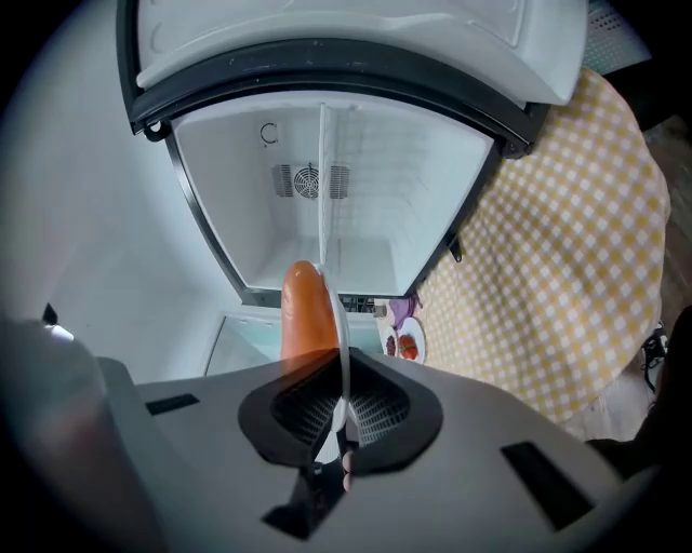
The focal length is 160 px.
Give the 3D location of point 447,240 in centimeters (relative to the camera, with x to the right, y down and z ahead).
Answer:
(17.5, -5.6, 26.0)

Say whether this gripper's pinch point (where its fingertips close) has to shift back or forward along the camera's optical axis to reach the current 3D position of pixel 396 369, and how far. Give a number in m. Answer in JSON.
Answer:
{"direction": "back", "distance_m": 0.032}

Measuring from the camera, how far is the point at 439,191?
0.240m

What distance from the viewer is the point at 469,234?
0.231 metres

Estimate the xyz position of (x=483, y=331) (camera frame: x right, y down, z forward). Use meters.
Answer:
(0.201, 0.087, 0.192)

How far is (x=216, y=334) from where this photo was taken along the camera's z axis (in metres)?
1.472

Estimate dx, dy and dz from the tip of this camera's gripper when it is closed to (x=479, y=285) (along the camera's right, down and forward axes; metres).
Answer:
(0.208, -0.032, 0.103)

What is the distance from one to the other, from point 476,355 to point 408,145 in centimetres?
42.0

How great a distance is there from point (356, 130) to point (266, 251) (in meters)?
0.366

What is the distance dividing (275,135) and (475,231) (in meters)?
0.427

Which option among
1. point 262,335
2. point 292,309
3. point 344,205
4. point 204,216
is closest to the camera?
point 292,309

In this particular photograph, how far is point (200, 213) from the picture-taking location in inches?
7.86

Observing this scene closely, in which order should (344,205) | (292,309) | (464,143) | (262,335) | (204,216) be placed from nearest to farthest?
(292,309) → (464,143) → (204,216) → (344,205) → (262,335)

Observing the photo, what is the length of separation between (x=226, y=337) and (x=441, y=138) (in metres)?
2.410

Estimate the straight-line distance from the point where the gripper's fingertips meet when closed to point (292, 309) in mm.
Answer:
42

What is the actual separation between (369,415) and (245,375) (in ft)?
0.242

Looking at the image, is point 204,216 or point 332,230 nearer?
point 204,216

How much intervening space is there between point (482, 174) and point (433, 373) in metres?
0.249

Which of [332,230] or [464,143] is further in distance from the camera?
[332,230]

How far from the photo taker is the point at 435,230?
0.875ft

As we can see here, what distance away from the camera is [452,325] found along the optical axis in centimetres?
26.3

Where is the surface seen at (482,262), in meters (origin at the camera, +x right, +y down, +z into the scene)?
(0.203, -0.013, 0.205)

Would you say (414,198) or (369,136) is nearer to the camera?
(369,136)

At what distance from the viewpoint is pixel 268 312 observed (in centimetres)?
172.6

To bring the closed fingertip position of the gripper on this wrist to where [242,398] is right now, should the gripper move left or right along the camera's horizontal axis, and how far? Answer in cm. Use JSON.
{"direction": "left", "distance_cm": 3.4}

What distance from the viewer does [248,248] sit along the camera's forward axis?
33.8 cm

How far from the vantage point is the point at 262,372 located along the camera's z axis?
0.224ft
